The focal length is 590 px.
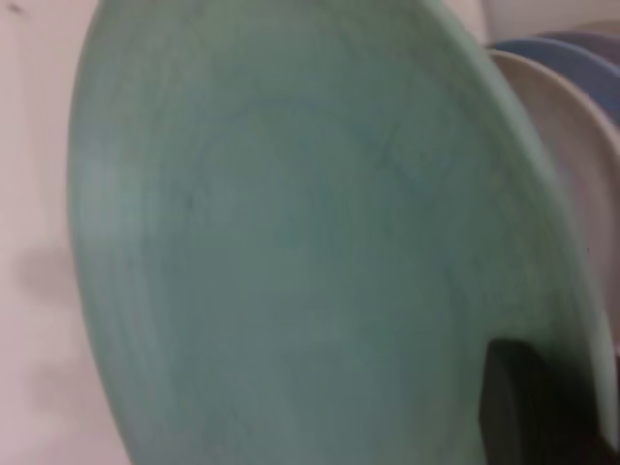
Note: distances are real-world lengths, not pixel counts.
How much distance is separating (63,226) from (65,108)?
68mm

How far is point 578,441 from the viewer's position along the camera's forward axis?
8.8cm

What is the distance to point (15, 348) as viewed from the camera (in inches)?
13.06

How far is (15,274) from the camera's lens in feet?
1.088

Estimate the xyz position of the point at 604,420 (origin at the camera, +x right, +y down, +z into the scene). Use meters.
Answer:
(0.054, 0.033, 0.107)

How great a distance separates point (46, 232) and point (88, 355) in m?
0.075

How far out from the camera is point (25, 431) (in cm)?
33.3

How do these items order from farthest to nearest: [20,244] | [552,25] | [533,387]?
[552,25]
[20,244]
[533,387]

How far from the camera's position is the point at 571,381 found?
0.120 metres

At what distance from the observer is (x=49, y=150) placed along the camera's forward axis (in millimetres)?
340

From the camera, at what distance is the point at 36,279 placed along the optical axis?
1.104 ft

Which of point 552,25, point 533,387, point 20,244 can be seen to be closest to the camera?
point 533,387

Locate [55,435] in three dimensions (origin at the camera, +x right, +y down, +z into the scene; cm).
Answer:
(-14.2, 11.3, 34.0)

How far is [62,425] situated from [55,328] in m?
0.056

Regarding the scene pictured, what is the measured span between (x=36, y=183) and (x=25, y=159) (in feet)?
0.048

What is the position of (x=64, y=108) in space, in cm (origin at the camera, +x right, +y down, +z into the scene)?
(-13.9, -7.5, 34.4)

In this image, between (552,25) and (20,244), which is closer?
(20,244)

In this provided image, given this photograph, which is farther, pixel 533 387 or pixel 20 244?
pixel 20 244

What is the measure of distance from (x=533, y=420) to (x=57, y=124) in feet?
1.050

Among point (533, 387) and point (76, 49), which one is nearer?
point (533, 387)

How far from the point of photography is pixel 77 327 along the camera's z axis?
34.5cm

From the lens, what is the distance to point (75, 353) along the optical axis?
345 mm

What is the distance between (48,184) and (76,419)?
13.7cm
